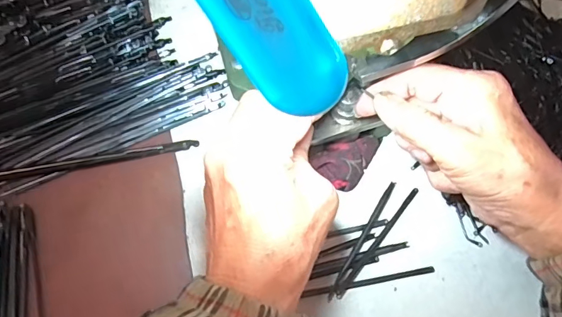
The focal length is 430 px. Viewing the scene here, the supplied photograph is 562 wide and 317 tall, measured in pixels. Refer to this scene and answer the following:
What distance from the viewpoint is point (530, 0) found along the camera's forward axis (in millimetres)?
398

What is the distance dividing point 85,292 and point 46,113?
0.492 feet

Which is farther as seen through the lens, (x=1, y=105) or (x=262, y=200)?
(x=1, y=105)

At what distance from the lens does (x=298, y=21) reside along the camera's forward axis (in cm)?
11.8

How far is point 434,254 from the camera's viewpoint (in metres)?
0.303

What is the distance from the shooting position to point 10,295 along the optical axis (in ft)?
0.982

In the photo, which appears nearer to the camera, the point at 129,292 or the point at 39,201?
the point at 129,292

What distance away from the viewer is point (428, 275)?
296 mm

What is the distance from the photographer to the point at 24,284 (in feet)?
0.996

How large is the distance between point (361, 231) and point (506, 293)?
0.339 feet

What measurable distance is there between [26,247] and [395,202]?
268mm

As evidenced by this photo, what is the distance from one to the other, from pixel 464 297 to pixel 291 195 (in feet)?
0.521

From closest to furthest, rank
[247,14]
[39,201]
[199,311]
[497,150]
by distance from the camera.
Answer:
[247,14] < [199,311] < [497,150] < [39,201]

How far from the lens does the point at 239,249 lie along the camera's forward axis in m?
0.208

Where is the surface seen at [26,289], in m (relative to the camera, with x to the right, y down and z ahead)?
(-0.174, 0.089, 0.302)

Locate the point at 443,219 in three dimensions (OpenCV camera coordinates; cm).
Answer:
(11.9, 4.4, 31.4)

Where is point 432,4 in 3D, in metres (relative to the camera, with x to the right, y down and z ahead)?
(0.063, -0.064, 0.178)

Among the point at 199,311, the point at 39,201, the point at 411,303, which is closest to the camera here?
the point at 199,311

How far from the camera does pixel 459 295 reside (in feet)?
0.953

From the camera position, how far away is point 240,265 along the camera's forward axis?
20.5cm

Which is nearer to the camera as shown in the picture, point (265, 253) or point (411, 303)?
point (265, 253)

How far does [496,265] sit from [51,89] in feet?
1.204

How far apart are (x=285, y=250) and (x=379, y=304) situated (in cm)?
11.8
